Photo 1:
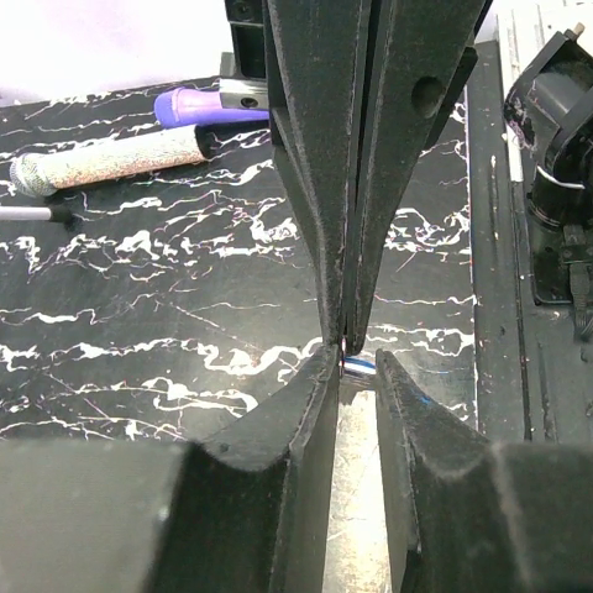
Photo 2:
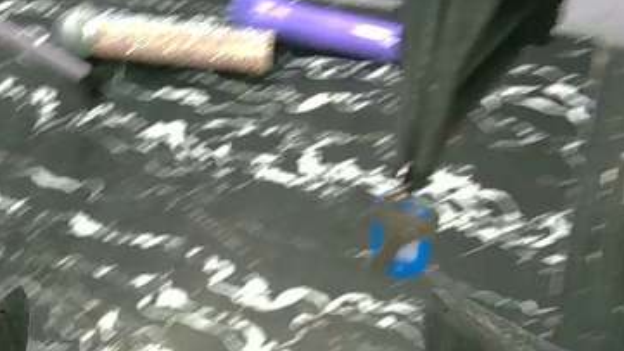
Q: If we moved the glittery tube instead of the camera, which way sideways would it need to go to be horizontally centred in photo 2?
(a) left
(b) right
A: (b) right
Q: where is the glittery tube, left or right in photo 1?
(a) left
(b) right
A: (a) left
